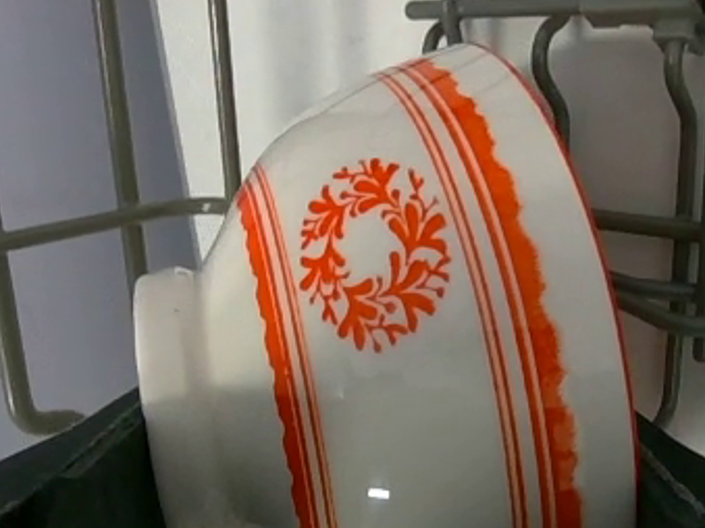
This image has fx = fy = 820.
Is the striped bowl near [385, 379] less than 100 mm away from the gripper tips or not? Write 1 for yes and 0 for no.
1
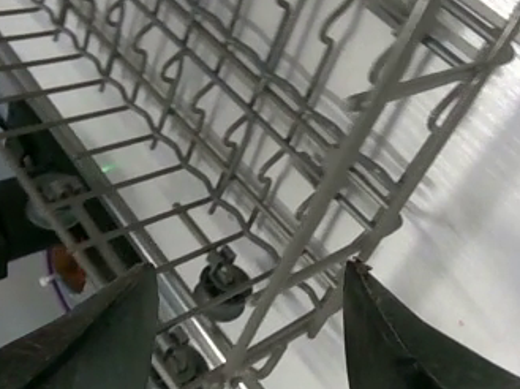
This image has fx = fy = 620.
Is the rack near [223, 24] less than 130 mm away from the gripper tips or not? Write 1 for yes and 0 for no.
0
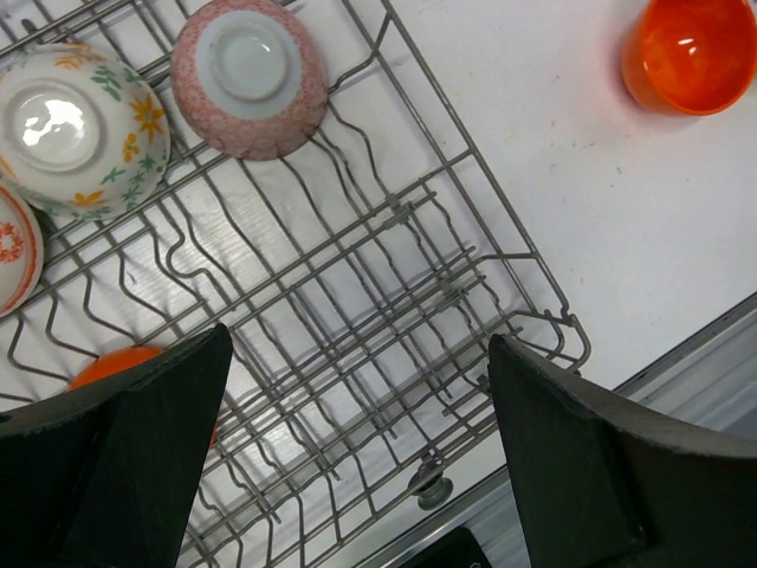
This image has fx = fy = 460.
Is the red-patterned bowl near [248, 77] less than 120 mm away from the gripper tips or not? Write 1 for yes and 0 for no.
0
